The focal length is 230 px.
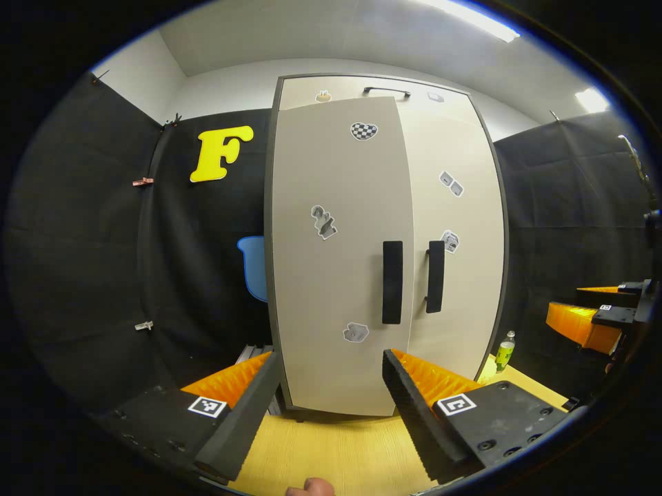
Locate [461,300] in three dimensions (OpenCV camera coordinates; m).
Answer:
(0.261, 0.117, 0.374)

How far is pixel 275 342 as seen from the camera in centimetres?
41.8

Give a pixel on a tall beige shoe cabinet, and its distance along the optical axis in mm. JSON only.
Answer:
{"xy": [462, 138], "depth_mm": 368}

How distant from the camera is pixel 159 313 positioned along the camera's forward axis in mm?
710

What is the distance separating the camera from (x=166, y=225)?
0.747 metres

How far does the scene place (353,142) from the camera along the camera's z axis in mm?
371

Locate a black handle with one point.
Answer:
(392, 283)

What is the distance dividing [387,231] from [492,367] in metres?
0.661

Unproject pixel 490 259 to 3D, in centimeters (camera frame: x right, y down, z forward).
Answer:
(32.9, 2.5, 36.8)

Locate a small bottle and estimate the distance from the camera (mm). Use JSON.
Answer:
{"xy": [503, 349], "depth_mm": 527}

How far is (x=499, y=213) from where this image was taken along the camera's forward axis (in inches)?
14.20

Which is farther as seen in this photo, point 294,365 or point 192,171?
point 192,171

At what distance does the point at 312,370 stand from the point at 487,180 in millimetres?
598

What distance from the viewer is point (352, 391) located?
1.269ft

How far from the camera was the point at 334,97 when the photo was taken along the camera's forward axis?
1.314 ft

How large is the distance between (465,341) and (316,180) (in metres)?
0.494

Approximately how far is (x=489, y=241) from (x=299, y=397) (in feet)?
1.940

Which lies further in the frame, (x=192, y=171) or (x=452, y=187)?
(x=192, y=171)

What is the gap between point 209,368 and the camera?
779 mm

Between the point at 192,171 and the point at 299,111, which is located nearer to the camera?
the point at 299,111
